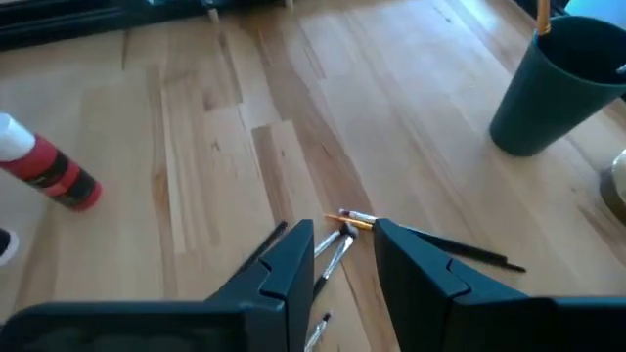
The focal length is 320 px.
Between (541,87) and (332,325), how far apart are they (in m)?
0.24

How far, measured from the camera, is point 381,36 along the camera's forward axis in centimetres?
40.9

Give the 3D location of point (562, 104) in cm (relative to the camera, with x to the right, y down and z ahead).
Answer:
(18.8, -5.5, 24.2)

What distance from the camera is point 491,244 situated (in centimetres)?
26.9

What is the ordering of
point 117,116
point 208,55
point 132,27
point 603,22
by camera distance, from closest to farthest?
1. point 603,22
2. point 117,116
3. point 208,55
4. point 132,27

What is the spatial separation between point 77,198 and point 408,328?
0.30 meters

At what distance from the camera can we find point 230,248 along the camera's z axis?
0.881 feet

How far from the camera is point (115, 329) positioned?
0.112 ft

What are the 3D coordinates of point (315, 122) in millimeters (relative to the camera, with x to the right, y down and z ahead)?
(-4, -56, 337)

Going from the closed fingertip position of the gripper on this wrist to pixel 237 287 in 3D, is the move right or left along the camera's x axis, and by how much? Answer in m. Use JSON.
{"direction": "left", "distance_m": 0.026}

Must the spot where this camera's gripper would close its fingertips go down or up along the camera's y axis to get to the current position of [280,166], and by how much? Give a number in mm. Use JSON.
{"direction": "up", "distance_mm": 27}

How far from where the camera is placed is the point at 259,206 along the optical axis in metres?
0.29

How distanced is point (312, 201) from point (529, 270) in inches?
7.47

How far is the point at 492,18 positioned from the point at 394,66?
17.5 centimetres

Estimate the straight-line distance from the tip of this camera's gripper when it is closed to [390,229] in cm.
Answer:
1.9

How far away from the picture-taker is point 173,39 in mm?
408

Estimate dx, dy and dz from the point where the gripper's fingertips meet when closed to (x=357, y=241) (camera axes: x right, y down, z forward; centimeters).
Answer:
(2.2, 3.7, 16.3)

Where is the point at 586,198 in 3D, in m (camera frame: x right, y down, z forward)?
(0.248, 0.021, 0.291)

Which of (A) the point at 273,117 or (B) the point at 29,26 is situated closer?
(A) the point at 273,117

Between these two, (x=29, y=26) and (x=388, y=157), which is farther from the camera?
(x=29, y=26)

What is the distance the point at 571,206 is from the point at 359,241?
0.653 feet

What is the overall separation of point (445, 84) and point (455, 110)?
0.04 m

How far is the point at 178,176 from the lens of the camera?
0.30m

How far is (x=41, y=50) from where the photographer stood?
0.40 meters

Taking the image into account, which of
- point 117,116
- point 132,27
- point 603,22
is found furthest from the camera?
point 132,27

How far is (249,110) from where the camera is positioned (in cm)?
34.7

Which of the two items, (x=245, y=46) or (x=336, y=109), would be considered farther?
(x=245, y=46)
